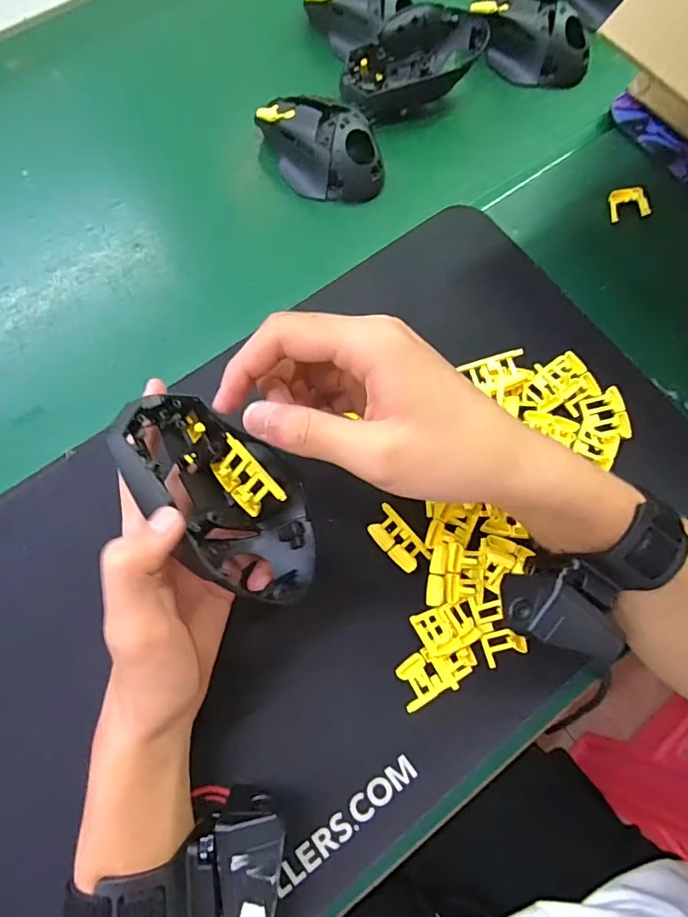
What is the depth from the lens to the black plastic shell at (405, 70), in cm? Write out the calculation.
Opposite edges: (368, 121), (485, 19)
Real size parallel to the image plane ≈ 12.9 cm
Size in pixels = √((485 − 368)² + (121 − 19)²) = 155 px
Focal length ≈ 500 px
Depth = focal length × real size / size in pixels = 500 × 12.9 / 155 = 41.6 cm
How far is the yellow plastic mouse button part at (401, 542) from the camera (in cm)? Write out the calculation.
Opposite edges: (380, 506), (428, 557)
Real size parallel to the image plane ≈ 4.3 cm
Size in pixels = √((428 − 380)² + (557 − 506)²) = 70 px
Depth = focal length × real size / size in pixels = 500 × 4.3 / 70 = 30.7 cm
